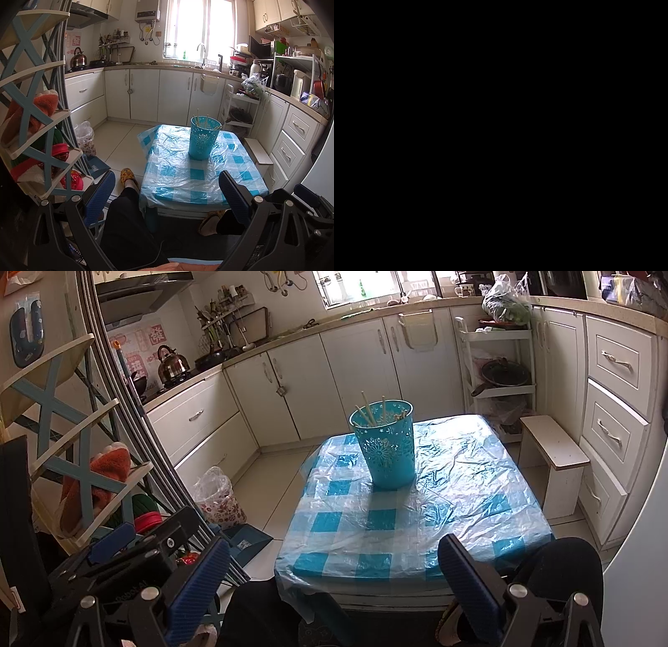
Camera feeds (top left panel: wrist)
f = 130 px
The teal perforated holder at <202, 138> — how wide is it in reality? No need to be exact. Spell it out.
Eleven centimetres
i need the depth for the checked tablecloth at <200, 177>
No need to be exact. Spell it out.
Forty-five centimetres
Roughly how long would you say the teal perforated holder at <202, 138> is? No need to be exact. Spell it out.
Twenty centimetres
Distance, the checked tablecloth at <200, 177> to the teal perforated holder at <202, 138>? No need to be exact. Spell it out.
Fifteen centimetres
